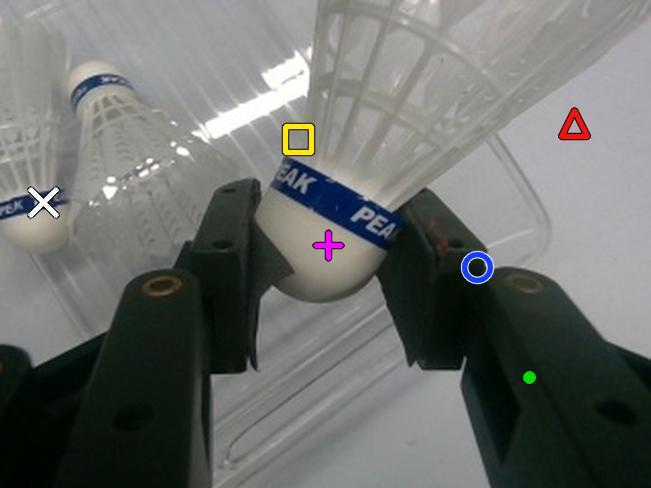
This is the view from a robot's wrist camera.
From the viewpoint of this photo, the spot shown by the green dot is 0.06 m away.
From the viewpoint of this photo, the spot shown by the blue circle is 0.08 m away.
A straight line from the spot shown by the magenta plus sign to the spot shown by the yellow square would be 0.12 m long.
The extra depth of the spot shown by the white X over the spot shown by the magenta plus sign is 0.06 m.
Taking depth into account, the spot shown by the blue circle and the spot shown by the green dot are 0.03 m apart.
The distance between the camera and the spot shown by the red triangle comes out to 0.23 m.
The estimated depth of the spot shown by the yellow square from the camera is 0.21 m.
